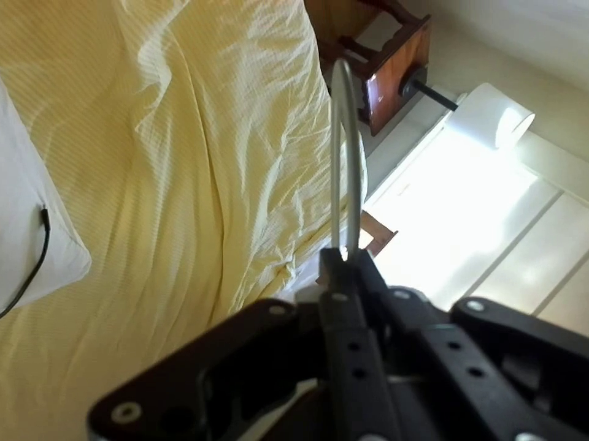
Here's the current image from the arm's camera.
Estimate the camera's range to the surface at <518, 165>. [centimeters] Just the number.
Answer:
216
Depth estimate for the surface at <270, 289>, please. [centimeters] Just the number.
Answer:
155
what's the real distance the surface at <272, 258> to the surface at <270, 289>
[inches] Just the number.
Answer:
7
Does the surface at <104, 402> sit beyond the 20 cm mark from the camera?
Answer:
no
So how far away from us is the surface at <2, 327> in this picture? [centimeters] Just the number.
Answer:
80
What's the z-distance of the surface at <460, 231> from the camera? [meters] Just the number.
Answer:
2.15
